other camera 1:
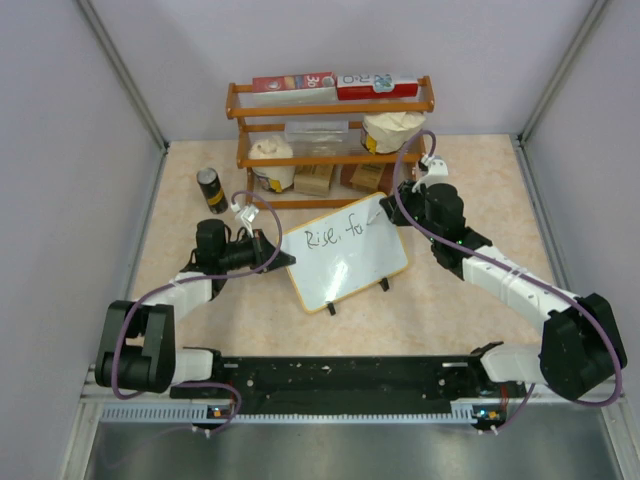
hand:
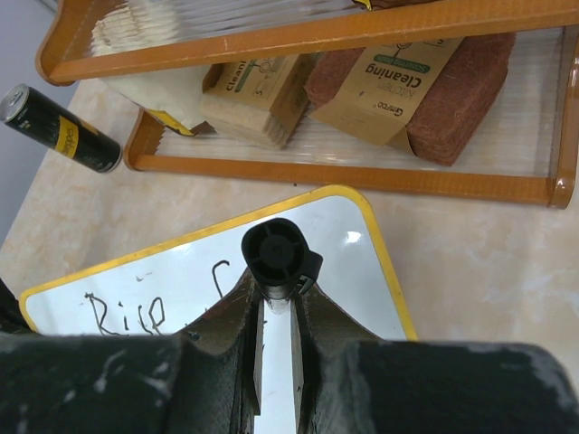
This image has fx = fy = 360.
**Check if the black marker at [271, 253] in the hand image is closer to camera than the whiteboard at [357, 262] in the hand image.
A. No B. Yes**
B. Yes

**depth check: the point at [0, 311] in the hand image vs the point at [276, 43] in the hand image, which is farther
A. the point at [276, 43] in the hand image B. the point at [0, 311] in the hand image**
B. the point at [0, 311] in the hand image

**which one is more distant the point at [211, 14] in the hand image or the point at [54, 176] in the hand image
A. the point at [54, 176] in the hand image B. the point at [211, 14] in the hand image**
A. the point at [54, 176] in the hand image

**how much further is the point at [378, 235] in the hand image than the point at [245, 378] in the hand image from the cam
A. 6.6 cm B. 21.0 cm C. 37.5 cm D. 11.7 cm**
D. 11.7 cm

